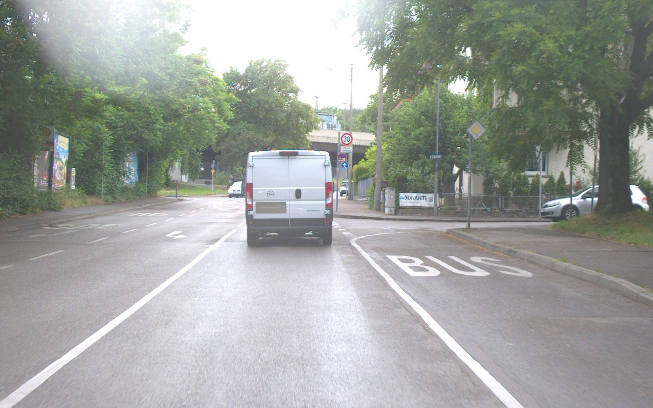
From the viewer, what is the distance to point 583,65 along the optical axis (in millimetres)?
27761

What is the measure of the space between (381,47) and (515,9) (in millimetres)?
6053

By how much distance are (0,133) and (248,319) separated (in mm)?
29249

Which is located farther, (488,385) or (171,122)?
(171,122)

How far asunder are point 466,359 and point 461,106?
4040cm

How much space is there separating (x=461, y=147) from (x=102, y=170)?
20.4 meters

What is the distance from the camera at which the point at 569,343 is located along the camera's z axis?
11223mm

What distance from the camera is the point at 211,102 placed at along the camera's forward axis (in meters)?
76.6

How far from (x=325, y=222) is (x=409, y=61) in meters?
9.40

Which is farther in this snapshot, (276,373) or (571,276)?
(571,276)

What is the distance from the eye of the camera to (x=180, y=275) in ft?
61.2

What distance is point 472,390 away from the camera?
8733mm

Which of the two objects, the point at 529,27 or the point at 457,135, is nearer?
the point at 529,27

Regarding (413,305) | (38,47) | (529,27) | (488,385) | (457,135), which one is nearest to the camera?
(488,385)

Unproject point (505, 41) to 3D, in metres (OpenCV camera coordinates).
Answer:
(4.81, -4.18, 30.98)

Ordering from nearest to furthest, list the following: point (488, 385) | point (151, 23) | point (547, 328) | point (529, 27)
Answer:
point (488, 385)
point (547, 328)
point (529, 27)
point (151, 23)

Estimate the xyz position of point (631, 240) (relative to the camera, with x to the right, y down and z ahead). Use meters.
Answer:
(7.07, 0.92, 26.86)

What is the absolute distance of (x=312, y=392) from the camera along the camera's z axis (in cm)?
854

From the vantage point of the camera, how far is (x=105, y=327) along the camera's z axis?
1230 cm

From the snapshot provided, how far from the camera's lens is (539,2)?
1216 inches

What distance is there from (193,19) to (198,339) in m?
34.6

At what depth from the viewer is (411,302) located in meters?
14.9

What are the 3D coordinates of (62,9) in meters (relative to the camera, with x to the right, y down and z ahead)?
(-7.09, -5.14, 31.57)
